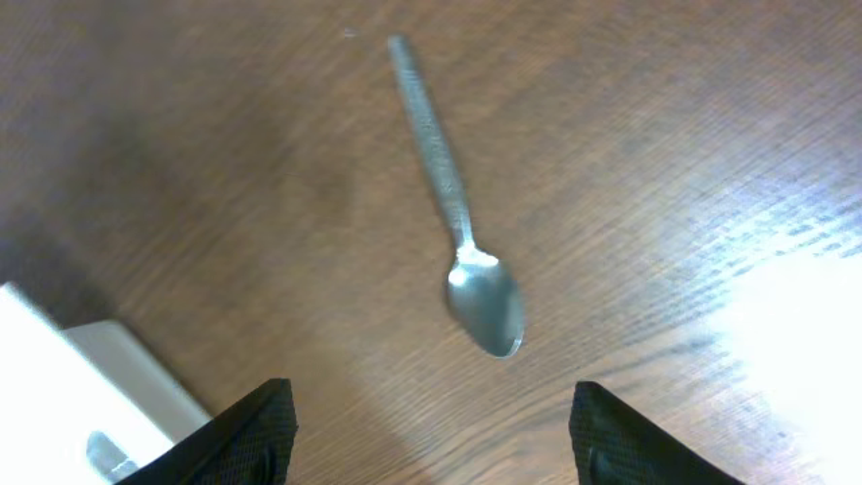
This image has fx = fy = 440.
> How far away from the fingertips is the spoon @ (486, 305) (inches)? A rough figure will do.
roughly 4 in
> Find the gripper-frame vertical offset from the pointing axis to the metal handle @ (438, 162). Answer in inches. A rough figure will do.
1 in up
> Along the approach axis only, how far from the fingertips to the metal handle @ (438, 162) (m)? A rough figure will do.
roughly 0.11 m
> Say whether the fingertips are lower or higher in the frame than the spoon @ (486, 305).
lower
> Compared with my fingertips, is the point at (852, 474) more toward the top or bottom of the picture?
bottom
